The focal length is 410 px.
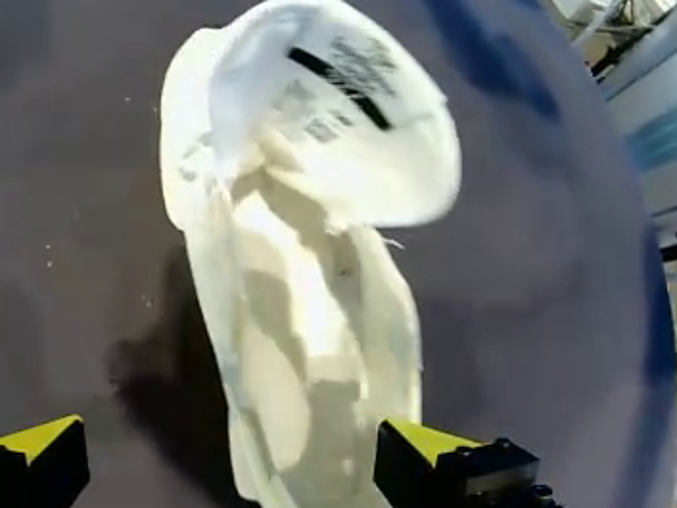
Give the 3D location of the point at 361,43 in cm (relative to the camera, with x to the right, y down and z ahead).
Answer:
(0.8, -5.0, 8.8)

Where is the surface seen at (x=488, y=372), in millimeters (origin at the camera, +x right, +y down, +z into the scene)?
(107, 78, 260)

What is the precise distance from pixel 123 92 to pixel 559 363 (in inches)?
14.74

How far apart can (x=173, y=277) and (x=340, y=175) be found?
13.1 centimetres

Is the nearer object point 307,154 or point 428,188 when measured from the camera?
point 428,188

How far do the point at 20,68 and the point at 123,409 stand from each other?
266 millimetres

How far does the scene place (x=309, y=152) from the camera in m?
0.14

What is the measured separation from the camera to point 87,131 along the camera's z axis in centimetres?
22.0

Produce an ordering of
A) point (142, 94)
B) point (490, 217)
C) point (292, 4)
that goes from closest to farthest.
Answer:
point (292, 4) < point (142, 94) < point (490, 217)

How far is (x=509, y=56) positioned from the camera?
32.4 centimetres

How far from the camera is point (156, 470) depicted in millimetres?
196

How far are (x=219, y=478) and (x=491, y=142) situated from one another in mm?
301

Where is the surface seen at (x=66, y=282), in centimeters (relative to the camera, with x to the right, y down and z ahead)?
(-16.0, 1.7, 20.1)

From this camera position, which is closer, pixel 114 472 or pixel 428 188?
pixel 428 188

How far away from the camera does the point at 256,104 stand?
117 mm

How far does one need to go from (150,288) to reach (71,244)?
2.31 inches

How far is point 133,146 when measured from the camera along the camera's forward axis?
0.743 feet

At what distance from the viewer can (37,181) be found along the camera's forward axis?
206mm

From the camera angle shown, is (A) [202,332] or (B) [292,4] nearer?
(B) [292,4]

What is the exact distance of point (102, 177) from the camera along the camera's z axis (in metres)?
0.22

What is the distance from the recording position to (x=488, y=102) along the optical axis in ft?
0.99

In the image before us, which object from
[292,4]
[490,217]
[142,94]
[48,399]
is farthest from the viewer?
[490,217]
